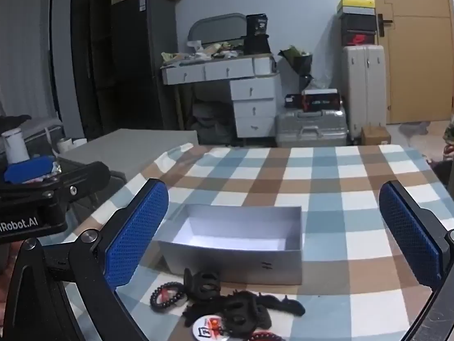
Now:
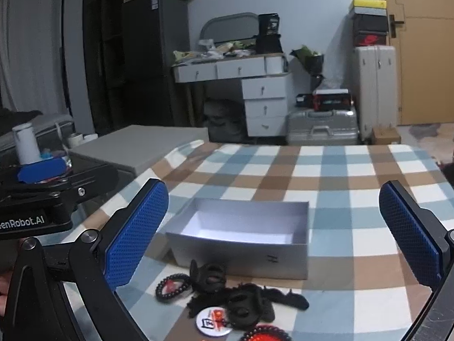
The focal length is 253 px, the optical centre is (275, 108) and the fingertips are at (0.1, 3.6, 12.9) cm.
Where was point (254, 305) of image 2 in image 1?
[250, 313]
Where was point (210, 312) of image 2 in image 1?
[206, 321]
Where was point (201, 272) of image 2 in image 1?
[195, 281]
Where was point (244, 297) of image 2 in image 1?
[240, 304]
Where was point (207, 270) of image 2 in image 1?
[202, 278]
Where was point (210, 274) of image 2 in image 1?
[204, 282]
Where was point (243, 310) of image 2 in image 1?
[239, 318]
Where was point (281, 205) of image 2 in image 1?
[273, 209]
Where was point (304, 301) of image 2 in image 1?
[300, 307]
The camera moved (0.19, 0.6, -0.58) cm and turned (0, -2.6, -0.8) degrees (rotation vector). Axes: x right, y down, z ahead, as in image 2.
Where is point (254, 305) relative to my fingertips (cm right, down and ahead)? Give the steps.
In image 1: (250, 313)
Lens distortion: too large to triangulate
Estimated depth ≈ 20.2 cm
Right of the camera ≈ -2.2 cm
Down from the camera ≈ 20.4 cm
From the fingertips = (right, down, depth) − fingertips = (-2.2, 20.4, 20.2) − (0.1, 3.6, 12.9) = (-2.3, 16.8, 7.3) cm
Between the fingers? no
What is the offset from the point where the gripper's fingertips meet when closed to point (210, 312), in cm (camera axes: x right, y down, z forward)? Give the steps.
In image 1: (206, 321)
Lens distortion: too large to triangulate
Estimated depth ≈ 20.5 cm
Right of the camera ≈ -7.3 cm
Down from the camera ≈ 22.7 cm
From the fingertips = (right, down, depth) − fingertips = (-7.3, 22.7, 20.5) − (0.1, 3.6, 12.9) = (-7.4, 19.1, 7.6) cm
Between the fingers? no
